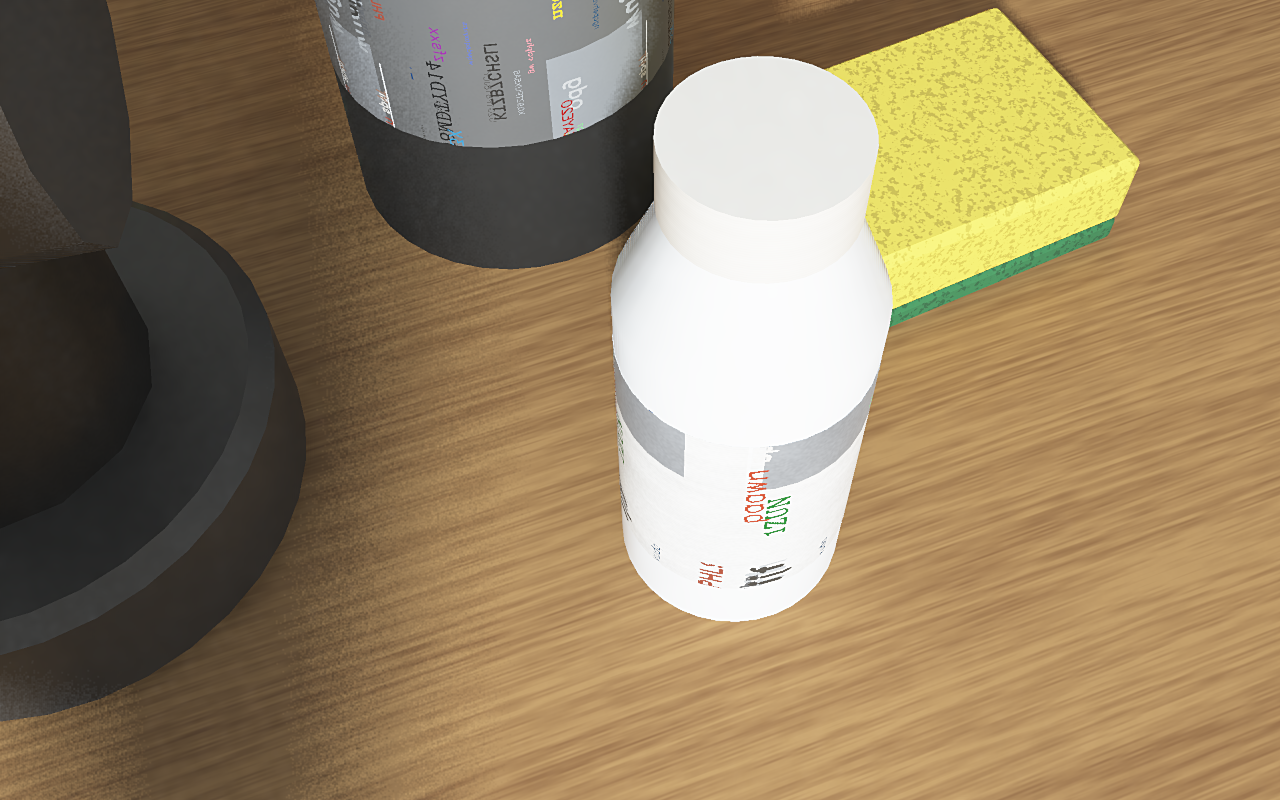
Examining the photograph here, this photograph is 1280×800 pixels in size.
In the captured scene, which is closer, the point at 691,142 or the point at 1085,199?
the point at 691,142

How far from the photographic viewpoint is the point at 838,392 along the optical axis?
199 millimetres

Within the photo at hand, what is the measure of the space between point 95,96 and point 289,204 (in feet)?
0.404

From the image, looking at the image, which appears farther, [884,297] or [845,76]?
[845,76]

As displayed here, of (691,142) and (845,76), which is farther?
(845,76)

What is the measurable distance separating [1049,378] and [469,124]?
134mm

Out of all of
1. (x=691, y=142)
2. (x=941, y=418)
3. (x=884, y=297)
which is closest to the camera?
(x=691, y=142)

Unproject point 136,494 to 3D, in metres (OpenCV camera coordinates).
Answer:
(-0.089, 0.017, 0.237)

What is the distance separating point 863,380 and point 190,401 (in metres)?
0.125

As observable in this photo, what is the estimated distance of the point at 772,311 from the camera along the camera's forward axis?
7.32 inches

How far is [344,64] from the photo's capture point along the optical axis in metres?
0.275

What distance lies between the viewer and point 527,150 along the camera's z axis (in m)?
0.276

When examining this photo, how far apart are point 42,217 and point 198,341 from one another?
0.090 meters

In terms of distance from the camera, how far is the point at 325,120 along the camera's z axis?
0.334m

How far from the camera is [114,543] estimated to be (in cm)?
23.2

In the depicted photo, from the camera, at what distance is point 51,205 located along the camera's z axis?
16.4 cm

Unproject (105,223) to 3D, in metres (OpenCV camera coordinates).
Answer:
(-0.075, -0.025, 0.187)

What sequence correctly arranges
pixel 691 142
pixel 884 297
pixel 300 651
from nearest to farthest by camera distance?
1. pixel 691 142
2. pixel 884 297
3. pixel 300 651

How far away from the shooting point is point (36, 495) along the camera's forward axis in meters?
0.231

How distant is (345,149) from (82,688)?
145 mm

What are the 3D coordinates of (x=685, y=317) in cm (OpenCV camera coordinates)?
(0.6, -1.2, 19.0)

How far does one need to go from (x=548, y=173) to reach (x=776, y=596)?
0.101 metres

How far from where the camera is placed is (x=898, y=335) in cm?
29.6
